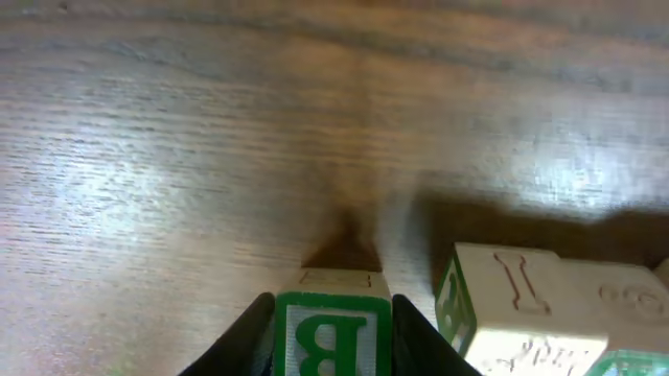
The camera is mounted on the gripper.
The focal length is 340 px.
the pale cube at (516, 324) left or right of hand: right
